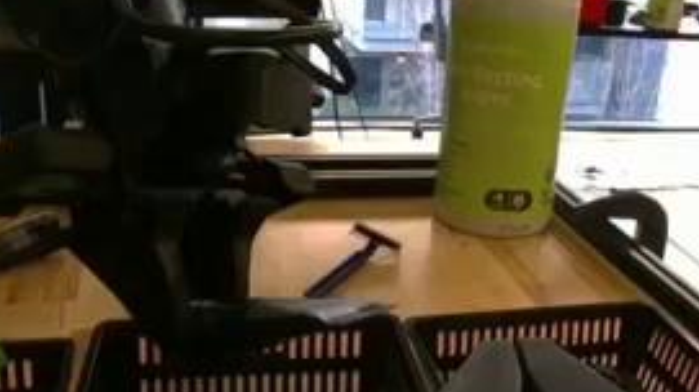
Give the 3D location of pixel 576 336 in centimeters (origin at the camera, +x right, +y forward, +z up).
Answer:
(13.0, 46.6, -8.1)

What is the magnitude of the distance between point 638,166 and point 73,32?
11.379 feet

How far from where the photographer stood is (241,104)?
0.380 metres

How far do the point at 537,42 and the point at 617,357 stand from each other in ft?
0.893

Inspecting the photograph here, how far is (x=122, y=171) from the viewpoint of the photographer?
35.9cm

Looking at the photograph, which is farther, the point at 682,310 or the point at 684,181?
the point at 684,181

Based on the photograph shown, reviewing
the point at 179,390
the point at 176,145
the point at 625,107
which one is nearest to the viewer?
the point at 176,145

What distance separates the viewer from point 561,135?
69.3 centimetres

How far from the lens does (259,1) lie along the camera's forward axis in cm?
119.9

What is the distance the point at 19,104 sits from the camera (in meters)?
1.090

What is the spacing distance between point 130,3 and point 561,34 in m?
0.378

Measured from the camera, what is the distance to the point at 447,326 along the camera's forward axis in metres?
0.448

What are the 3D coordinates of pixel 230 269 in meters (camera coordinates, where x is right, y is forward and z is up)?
(-0.056, 0.412, -0.036)

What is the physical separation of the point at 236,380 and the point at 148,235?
112 millimetres

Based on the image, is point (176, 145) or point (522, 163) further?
point (522, 163)

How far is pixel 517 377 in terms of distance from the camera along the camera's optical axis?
89 millimetres

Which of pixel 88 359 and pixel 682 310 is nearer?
pixel 88 359

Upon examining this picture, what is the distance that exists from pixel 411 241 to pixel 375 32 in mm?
3014

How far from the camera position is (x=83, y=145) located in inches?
13.61

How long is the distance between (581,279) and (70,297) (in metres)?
0.364

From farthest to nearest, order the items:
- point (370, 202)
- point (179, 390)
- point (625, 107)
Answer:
point (625, 107)
point (370, 202)
point (179, 390)

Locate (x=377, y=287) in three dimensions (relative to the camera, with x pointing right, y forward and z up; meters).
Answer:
(0.022, 0.605, -0.066)

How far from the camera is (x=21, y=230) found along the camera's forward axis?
0.612m
